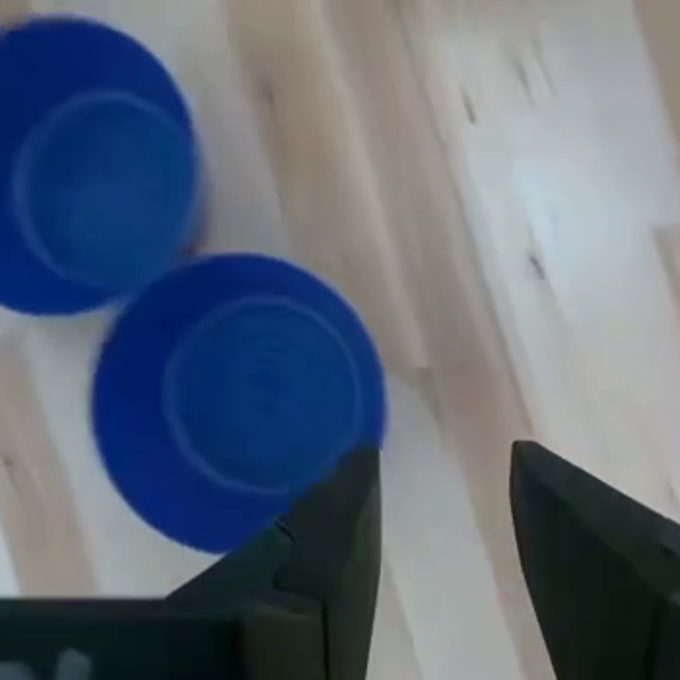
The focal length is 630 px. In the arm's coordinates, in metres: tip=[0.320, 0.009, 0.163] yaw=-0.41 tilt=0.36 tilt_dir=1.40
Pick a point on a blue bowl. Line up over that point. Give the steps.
Blue bowl: pixel (57, 158)
Going straight down, the gripper lands at: (446, 390)
Error right in the picture ≈ -0.179 m
Error up in the picture ≈ 0.106 m
Picture right, in the arm's axes = (cos(yaw), sin(yaw)) = (cos(-0.41), sin(-0.41)) = (0.917, -0.399)
Picture up, in the arm's axes = (-sin(yaw), cos(yaw)) = (0.399, 0.917)
Move = error right × picture right + error up × picture up = -0.179 × (0.917, -0.399) + 0.106 × (0.399, 0.917) = (-0.122, 0.169) m
New position = tip + move = (0.320, 0.009) + (-0.122, 0.169) = (0.198, 0.178) m
Distance to move = √((-0.122)² + 0.169²) = 0.208 m
Lined up before moving (within 0.02 m)? 0.208 ≥ 0.02, so no
